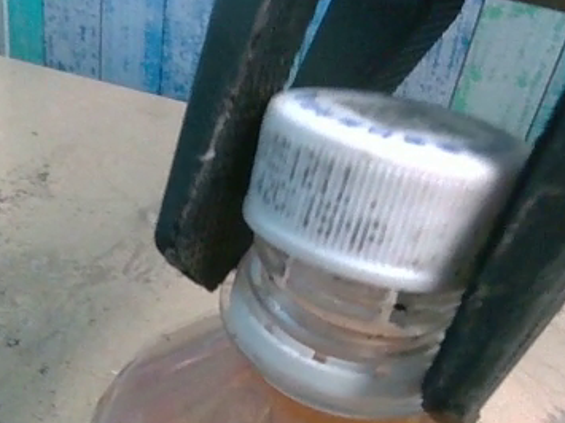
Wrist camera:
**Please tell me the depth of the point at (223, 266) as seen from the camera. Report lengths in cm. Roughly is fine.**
8 cm

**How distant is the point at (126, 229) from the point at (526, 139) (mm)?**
433 mm

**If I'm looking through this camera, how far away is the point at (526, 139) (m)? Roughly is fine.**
0.66 m

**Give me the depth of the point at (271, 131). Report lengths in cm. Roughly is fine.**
6 cm

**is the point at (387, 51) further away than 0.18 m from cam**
no

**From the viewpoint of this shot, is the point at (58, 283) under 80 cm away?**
yes

